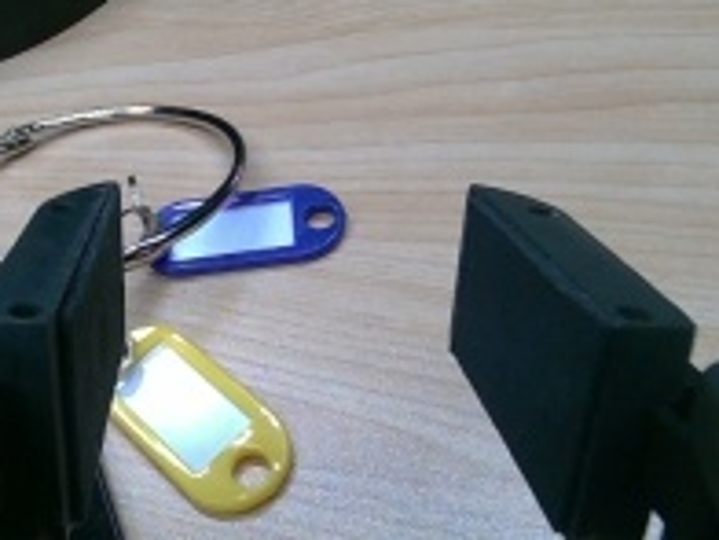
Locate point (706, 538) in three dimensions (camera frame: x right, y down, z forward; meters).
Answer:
(0.029, 0.023, 0.076)

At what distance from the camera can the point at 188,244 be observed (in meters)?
0.177

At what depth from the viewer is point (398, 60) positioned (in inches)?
8.89

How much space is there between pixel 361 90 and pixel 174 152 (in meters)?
0.054

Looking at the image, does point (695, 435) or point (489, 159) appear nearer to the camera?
point (695, 435)

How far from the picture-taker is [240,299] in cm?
17.1

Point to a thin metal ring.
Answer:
(126,178)

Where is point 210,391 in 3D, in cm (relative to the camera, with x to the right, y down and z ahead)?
(-2.9, 2.3, 15.2)

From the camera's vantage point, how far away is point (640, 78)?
0.691 ft

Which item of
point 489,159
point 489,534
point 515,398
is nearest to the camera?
point 515,398

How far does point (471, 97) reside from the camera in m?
0.212

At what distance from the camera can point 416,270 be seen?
0.174 m

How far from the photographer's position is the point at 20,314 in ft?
0.238

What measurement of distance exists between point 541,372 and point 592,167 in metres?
0.111

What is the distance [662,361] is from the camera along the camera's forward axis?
80 millimetres

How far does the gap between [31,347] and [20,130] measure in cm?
16.3

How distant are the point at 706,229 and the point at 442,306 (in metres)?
0.056
